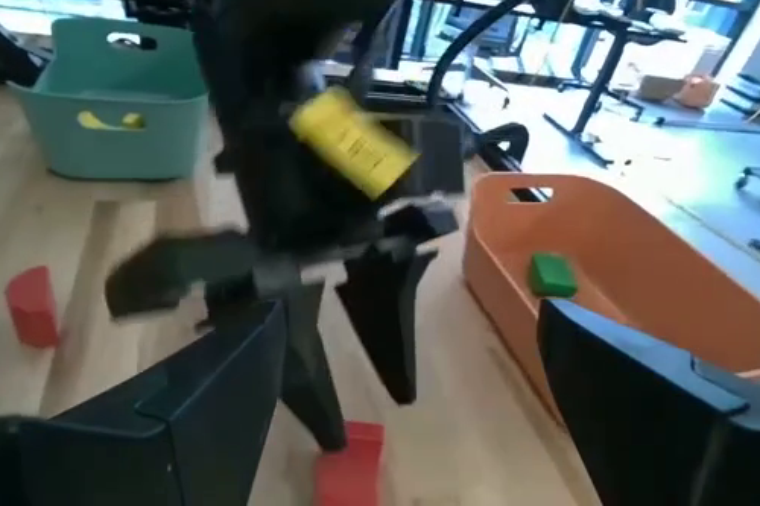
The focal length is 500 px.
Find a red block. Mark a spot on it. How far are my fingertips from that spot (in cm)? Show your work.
Where the fingertips would meet: at (419, 318), depth ~ 10.9 cm
Red block: at (29, 294), depth ~ 26.8 cm
Ahead = object depth - fingertip depth = 26.8 - 10.9 = 15.9 cm
Right of the fingertips ~ -19.7 cm
Down from the fingertips ~ 1.4 cm
Distance = sqrt(ahead**2 + right**2 + down**2) = sqrt(15.9**2 + (-19.7)**2 + 1.4**2) = 25.4 cm
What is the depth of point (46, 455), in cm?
4.0
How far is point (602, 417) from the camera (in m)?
0.082
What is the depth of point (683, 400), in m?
0.064
